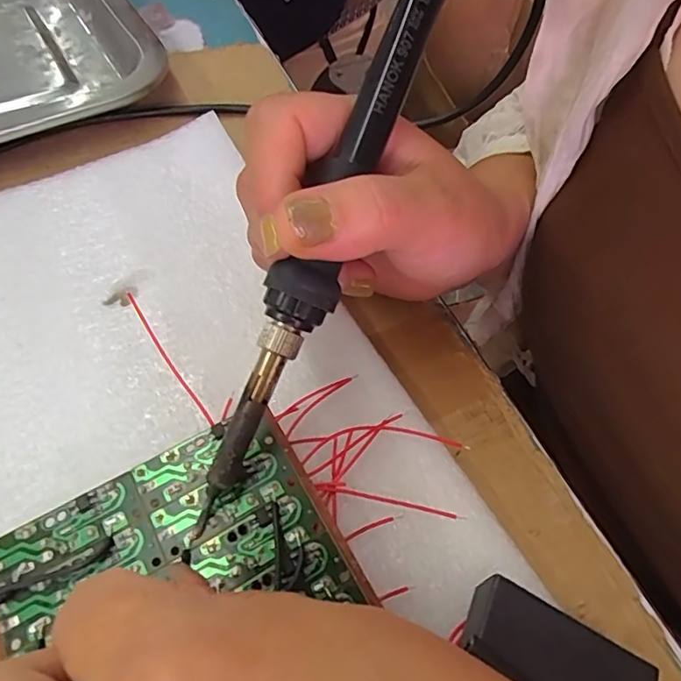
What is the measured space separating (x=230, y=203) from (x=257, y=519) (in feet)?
0.483

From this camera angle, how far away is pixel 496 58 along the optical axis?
1.259 metres

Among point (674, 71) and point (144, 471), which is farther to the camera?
point (674, 71)

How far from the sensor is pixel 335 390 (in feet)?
0.681

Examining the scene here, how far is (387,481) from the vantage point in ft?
0.625

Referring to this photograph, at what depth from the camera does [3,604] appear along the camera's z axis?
15.7 centimetres

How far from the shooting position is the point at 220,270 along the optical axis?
0.777ft

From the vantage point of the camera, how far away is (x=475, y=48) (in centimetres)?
122.8

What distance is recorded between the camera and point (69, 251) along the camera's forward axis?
23.7cm

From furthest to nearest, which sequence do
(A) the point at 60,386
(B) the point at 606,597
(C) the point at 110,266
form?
(C) the point at 110,266, (A) the point at 60,386, (B) the point at 606,597

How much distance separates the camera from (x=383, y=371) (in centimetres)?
21.5

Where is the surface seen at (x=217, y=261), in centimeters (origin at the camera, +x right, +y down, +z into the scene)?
(-5.4, -3.5, 24.0)

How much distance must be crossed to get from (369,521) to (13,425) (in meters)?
0.129

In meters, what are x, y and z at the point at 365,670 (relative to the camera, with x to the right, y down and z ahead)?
(0.004, 0.050, 0.088)

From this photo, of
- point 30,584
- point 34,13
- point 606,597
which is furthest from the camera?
point 34,13

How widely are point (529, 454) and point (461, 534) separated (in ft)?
0.149

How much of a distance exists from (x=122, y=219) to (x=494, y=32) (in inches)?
50.26

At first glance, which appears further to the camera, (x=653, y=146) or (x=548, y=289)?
(x=548, y=289)

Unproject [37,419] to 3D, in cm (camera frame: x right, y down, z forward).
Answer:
(-10.8, 2.8, 19.9)

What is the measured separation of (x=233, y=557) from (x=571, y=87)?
0.771 ft

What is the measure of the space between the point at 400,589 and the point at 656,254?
0.145m

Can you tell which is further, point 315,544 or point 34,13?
point 34,13

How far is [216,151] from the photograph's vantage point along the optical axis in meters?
0.266
